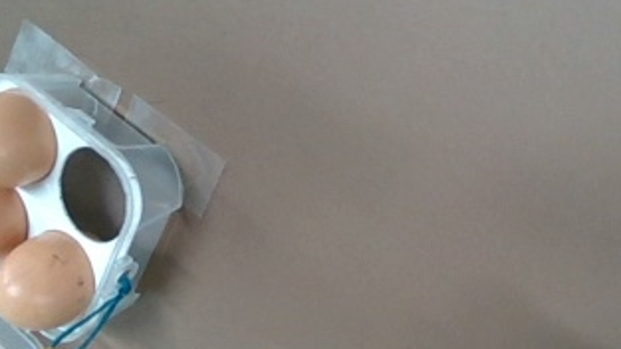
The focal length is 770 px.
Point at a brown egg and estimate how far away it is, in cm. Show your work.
Position in the image: (0, 139)
Edges: (0, 94), (0, 187)
Apparent size = 187 - 94 = 93 px
Physical size ≈ 4.0 cm
Distance from the camera = focal length · physical size / apparent size = 770 · 4.0 / 93 = 33.1 cm
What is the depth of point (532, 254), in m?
0.283
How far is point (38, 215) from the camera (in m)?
0.347
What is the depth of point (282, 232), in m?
0.328
